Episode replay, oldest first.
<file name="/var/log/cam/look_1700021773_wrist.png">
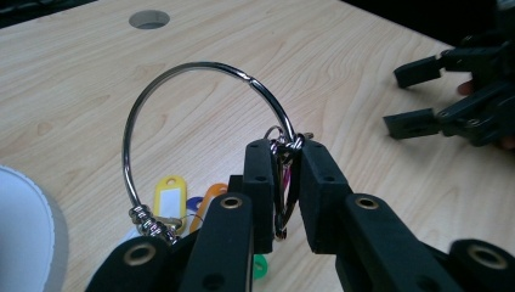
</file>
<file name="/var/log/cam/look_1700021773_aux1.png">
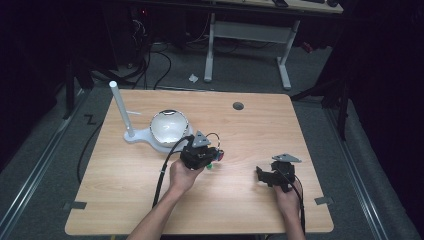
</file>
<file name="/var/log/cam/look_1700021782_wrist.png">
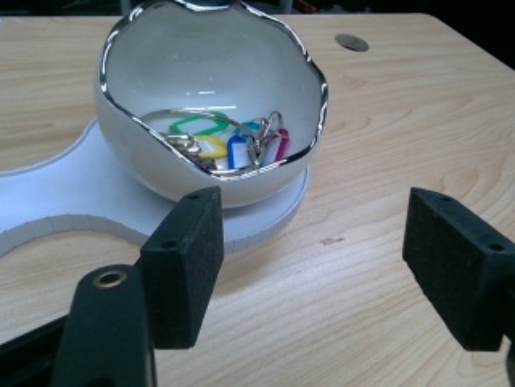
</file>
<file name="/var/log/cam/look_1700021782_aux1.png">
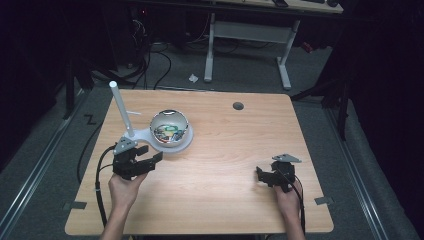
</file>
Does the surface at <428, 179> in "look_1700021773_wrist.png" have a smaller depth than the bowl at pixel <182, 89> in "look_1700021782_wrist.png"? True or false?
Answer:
True
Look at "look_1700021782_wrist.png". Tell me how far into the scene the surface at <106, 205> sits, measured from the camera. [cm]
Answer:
22.4
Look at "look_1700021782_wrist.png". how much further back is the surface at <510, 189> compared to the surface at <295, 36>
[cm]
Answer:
9.3
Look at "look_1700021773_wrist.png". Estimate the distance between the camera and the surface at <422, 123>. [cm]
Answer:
21.4
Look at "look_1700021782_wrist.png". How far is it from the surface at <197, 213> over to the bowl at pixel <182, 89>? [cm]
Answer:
19.8
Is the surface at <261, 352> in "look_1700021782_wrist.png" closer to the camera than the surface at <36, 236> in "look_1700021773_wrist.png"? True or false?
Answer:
False
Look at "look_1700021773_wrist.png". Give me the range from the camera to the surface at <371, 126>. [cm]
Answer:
25.0
